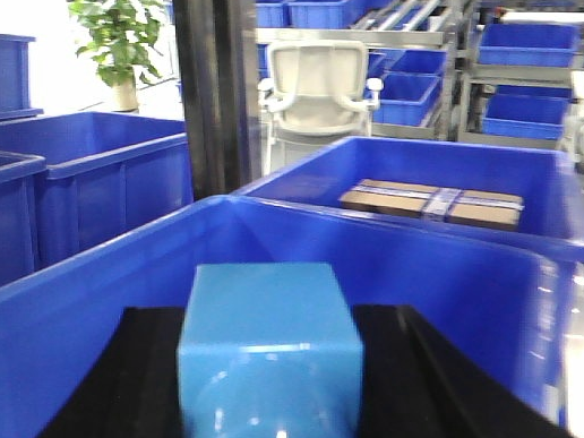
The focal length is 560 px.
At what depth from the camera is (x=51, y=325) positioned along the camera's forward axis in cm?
39.1

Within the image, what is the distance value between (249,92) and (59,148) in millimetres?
455

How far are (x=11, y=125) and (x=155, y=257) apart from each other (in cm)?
65.2

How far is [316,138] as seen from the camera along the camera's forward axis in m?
2.30

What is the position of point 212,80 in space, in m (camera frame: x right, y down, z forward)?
(-0.118, -0.205, 0.819)

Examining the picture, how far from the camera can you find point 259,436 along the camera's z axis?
0.288 feet

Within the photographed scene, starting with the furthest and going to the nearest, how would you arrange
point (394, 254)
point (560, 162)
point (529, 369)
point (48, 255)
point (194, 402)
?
point (560, 162)
point (48, 255)
point (394, 254)
point (529, 369)
point (194, 402)

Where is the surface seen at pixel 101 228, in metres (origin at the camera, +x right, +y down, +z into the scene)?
(-0.260, 0.013, 0.758)

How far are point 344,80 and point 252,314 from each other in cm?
211.6

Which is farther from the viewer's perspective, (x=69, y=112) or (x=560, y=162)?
(x=69, y=112)

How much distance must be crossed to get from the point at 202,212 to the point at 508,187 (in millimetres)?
554

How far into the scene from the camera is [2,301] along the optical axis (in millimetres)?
352

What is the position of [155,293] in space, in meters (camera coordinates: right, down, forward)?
(-0.121, 0.066, 0.494)

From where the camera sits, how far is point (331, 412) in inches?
3.64

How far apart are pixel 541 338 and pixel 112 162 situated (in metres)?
0.57

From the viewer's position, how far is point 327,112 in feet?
7.27

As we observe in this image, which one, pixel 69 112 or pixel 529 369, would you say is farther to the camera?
pixel 69 112

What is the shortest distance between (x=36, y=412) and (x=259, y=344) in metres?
0.36

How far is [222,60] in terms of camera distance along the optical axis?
812mm

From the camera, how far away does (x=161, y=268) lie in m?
0.50

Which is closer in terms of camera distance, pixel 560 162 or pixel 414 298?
pixel 414 298

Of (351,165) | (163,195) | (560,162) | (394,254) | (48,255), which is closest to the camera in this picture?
(394,254)

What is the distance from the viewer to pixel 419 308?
1.738 feet
